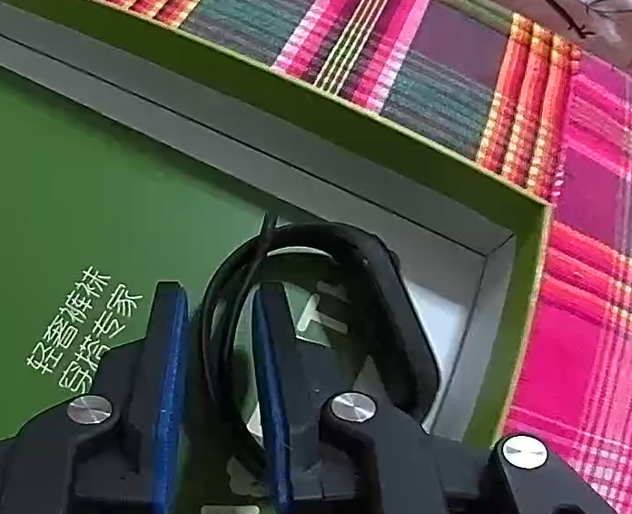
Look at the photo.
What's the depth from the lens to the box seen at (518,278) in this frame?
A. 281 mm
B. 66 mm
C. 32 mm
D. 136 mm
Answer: D
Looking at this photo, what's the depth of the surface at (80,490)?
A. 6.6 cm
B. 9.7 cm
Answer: A
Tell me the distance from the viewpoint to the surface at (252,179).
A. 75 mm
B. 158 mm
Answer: B
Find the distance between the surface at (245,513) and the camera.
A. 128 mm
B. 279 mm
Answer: A
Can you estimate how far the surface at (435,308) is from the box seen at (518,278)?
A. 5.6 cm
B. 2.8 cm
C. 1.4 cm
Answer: B
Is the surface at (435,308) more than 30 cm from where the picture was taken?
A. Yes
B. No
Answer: B
